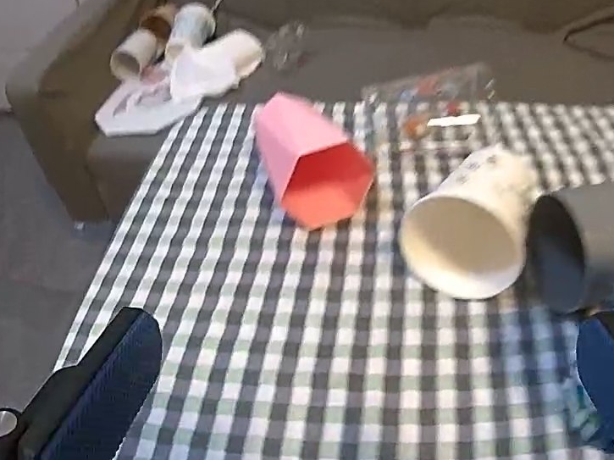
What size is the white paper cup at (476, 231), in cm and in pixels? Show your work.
Physical size ~ 9.5 cm
Opposite edges: (421, 280), (536, 180)
Apparent size = sqrt((536 - 421)**2 + (280 - 180)**2) = 152 px
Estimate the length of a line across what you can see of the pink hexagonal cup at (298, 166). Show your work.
Physical size ~ 5.9 cm
Opposite edges: (272, 191), (340, 128)
Apparent size = sqrt((340 - 272)**2 + (191 - 128)**2) = 93 px
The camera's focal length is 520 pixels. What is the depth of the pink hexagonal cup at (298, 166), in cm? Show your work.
Depth = focal length * physical size / apparent size = 520 * 5.9 / 93 = 33.0 cm
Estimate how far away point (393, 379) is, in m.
0.259
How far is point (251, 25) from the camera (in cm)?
114.1
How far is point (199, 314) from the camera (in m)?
0.292
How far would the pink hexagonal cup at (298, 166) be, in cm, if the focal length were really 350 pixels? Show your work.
Depth = focal length * physical size / apparent size = 350 * 5.9 / 93 = 22.2 cm
